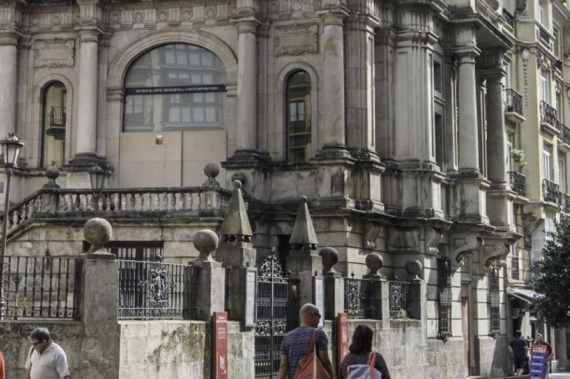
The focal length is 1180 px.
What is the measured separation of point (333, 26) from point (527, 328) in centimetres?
1845

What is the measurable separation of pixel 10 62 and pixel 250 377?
16175 mm

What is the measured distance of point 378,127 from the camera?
34354 millimetres

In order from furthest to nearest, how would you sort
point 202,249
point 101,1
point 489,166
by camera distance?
point 489,166, point 101,1, point 202,249

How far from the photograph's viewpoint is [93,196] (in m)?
28.9

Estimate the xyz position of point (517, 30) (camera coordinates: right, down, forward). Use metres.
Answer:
(9.65, -6.66, 49.72)

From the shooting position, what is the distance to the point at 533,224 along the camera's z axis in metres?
46.8

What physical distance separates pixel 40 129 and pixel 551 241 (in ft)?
48.8

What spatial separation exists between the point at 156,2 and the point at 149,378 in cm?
1754

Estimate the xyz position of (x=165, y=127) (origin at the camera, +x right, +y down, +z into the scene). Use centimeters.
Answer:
(-344, -179, 3389)

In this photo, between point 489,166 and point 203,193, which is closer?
point 203,193

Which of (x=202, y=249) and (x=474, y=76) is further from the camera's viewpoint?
(x=474, y=76)

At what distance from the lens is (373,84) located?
33868 mm

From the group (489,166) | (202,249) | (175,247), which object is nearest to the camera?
(202,249)

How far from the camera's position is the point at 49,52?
113ft

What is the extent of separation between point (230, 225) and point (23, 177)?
533 inches

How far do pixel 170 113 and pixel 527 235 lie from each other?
18.7 m

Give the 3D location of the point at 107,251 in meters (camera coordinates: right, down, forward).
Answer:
(-2.69, 0.95, 17.82)

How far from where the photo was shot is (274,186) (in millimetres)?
32804

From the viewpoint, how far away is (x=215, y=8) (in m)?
33.7

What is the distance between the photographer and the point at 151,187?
30.5 metres

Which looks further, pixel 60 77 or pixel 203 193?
pixel 60 77

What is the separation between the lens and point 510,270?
44.2 meters
